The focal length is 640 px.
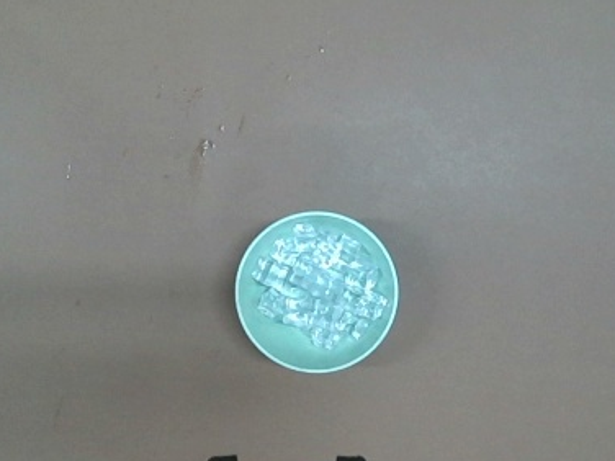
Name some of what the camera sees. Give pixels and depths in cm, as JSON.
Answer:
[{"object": "bowl", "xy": [265, 339], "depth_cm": 54.3}]

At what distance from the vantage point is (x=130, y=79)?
570 mm

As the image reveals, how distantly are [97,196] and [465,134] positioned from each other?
1.095 feet

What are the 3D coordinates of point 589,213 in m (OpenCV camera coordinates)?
(0.254, -0.015, 0.562)

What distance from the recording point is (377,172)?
0.567 m

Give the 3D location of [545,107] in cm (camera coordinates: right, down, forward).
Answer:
(21.1, -10.9, 55.9)

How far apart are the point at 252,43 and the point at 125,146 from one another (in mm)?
145

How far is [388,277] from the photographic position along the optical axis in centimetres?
53.4

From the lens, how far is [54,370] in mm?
584

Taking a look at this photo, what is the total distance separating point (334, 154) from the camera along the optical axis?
1.861 feet

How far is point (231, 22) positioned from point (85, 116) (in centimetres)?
15.4

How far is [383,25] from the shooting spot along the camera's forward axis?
0.561 meters

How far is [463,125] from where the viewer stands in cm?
56.2

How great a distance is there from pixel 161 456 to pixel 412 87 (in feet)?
1.343

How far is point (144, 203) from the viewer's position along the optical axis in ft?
1.885
